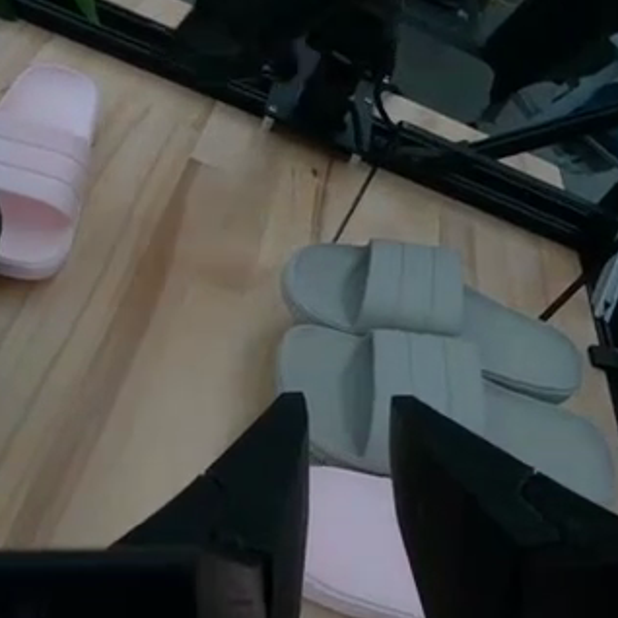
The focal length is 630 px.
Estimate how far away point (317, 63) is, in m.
0.680
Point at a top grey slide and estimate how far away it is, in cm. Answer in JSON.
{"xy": [387, 284], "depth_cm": 46.4}
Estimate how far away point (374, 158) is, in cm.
72.8
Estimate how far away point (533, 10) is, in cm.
190.4
